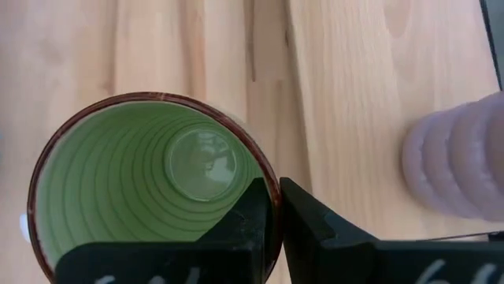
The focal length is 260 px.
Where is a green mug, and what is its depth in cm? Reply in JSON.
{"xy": [151, 162], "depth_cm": 15.9}
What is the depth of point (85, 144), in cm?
10.5
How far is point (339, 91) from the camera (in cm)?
23.3
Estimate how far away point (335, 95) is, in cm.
23.2
